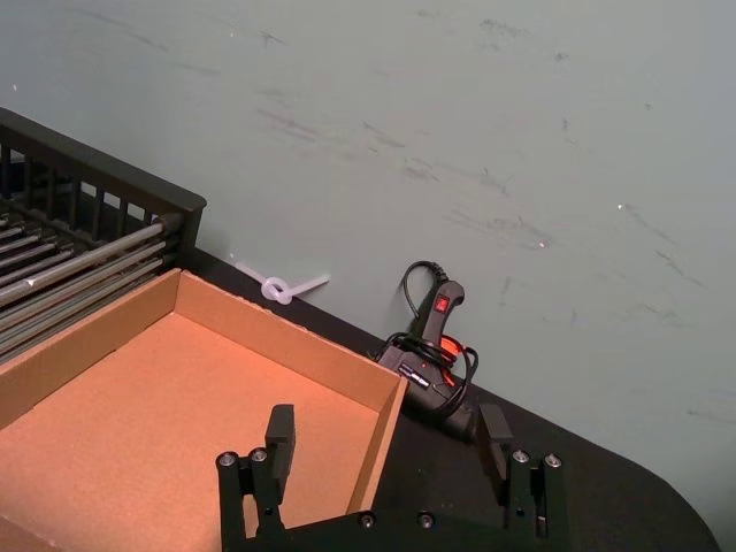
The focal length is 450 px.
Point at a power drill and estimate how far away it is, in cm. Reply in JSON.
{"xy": [420, 353], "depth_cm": 36.0}
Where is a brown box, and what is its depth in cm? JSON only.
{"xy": [121, 411], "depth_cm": 27.4}
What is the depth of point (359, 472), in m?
0.30
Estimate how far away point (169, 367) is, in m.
0.32
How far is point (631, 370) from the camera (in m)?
0.39
